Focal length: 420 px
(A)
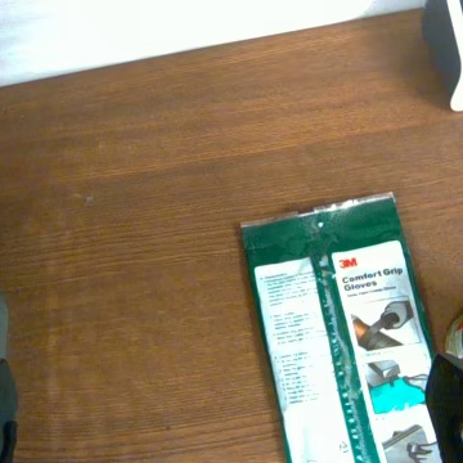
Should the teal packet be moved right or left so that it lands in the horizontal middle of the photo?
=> Left
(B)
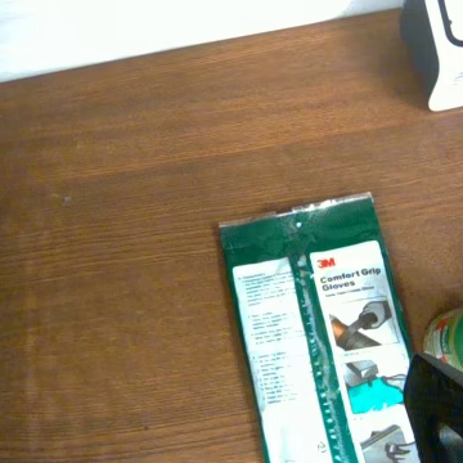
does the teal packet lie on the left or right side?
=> Right
